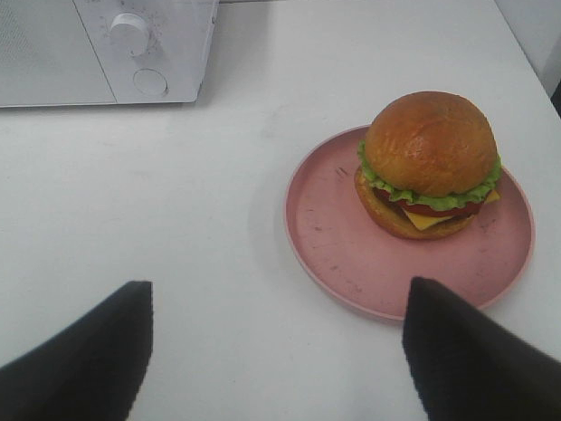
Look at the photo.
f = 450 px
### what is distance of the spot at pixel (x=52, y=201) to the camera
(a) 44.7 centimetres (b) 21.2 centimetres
(a) 44.7 centimetres

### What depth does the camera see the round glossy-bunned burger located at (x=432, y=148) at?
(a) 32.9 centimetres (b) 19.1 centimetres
(a) 32.9 centimetres

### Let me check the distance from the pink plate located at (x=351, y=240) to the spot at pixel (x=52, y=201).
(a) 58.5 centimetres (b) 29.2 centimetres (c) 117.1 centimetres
(b) 29.2 centimetres

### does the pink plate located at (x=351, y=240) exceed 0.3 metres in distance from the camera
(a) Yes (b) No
(a) Yes

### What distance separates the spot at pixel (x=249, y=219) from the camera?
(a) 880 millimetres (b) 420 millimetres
(b) 420 millimetres

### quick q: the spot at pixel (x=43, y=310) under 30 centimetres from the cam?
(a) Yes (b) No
(b) No

